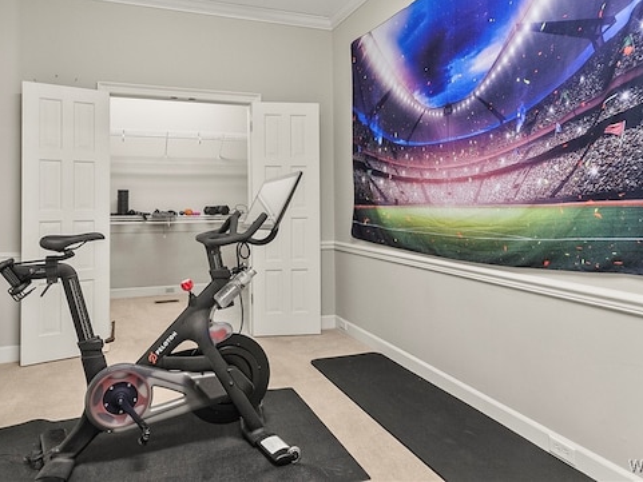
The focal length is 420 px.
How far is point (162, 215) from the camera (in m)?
5.541
